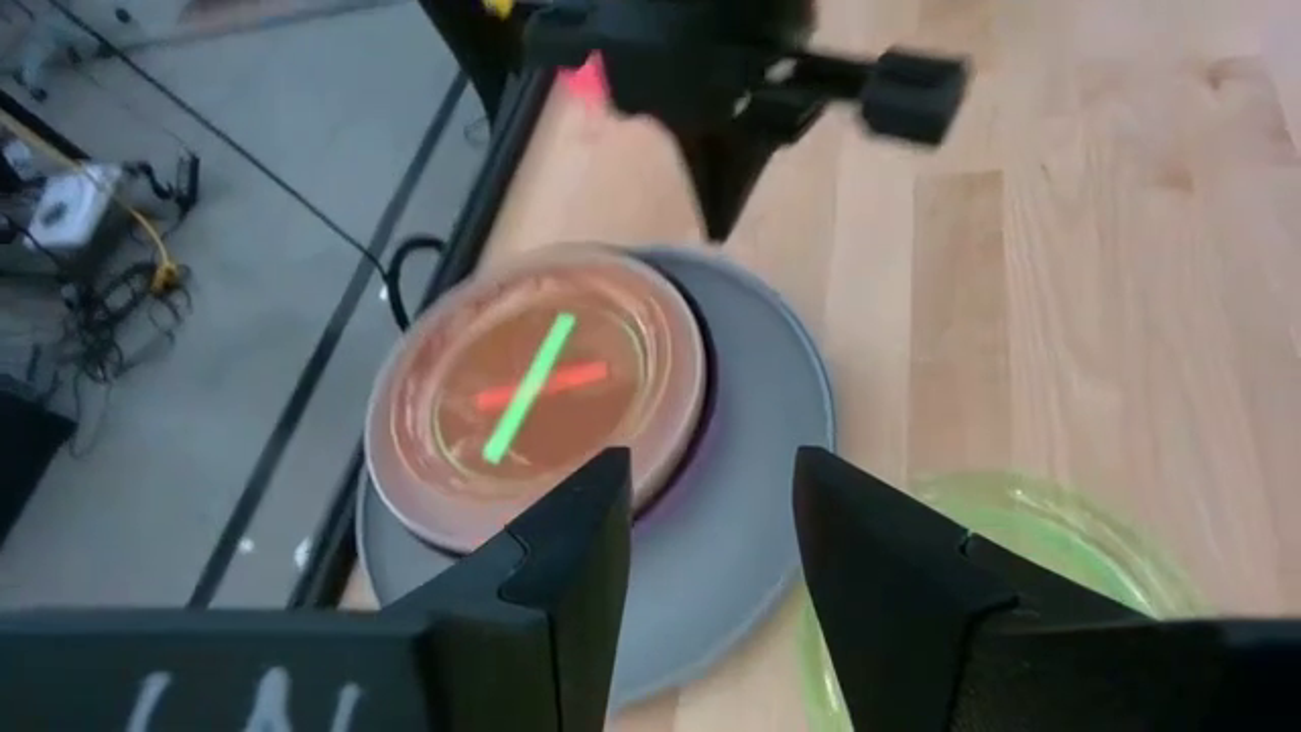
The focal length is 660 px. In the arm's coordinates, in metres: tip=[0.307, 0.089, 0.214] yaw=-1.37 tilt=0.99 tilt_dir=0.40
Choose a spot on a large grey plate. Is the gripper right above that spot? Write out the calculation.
Large grey plate: at (716, 556)
Spot straight below the gripper: (826, 695)
Offset right in the picture ≈ -0.042 m
Offset up in the picture ≈ 0.061 m
Picture right, in the arm's axes = (cos(yaw), sin(yaw)) = (cos(-1.37), sin(-1.37)) = (0.199, -0.980)
Picture up, in the arm's axes = (-sin(yaw), cos(yaw)) = (0.980, 0.199)
Move = offset right × picture right + offset up × picture up = -0.042 × (0.199, -0.980) + 0.061 × (0.980, 0.199) = (0.051, 0.053) m
New position = tip + move = (0.307, 0.089) + (0.051, 0.053) = (0.358, 0.142) m
Length of the move = √(0.051² + 0.053²) = 0.074 m
Lined up (within 0.02 m)? 0.074 ≥ 0.02, so no
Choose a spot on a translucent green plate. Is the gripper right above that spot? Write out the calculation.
Translucent green plate: at (1027, 515)
Spot straight below the gripper: (826, 695)
Offset right in the picture ≈ 0.097 m
Offset up in the picture ≈ 0.067 m
Picture right, in the arm's axes = (cos(yaw), sin(yaw)) = (cos(-1.37), sin(-1.37)) = (0.199, -0.980)
Picture up, in the arm's axes = (-sin(yaw), cos(yaw)) = (0.980, 0.199)
Move = offset right × picture right + offset up × picture up = 0.097 × (0.199, -0.980) + 0.067 × (0.980, 0.199) = (0.085, -0.082) m
New position = tip + move = (0.307, 0.089) + (0.085, -0.082) = (0.392, 0.007) m
Length of the move = √(0.085² + (-0.082)²) = 0.118 m
Lined up (within 0.02 m)? 0.118 ≥ 0.02, so no
